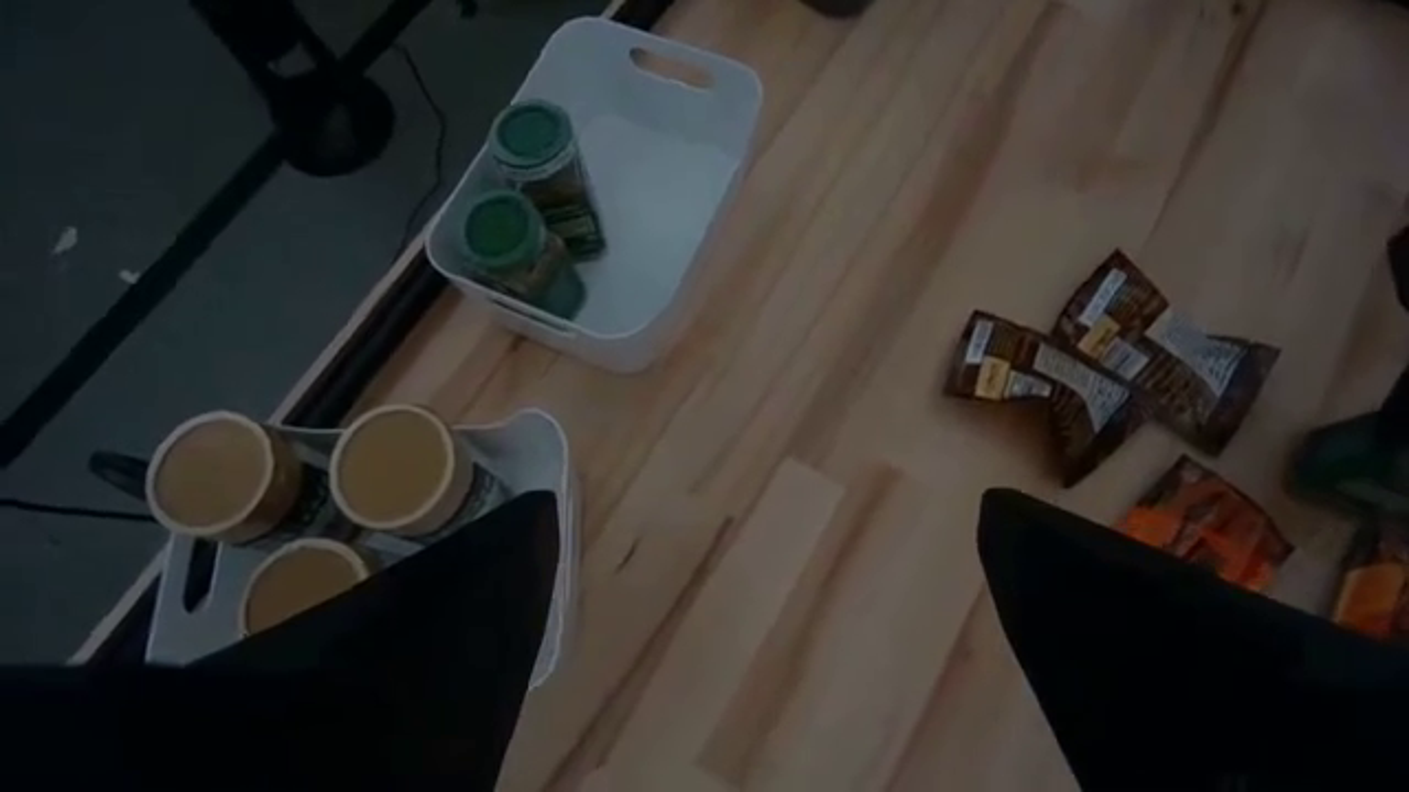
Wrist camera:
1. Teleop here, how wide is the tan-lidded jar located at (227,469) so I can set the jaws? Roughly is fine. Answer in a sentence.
From the image, the width of the tan-lidded jar located at (227,469) is estimated at 65 millimetres.
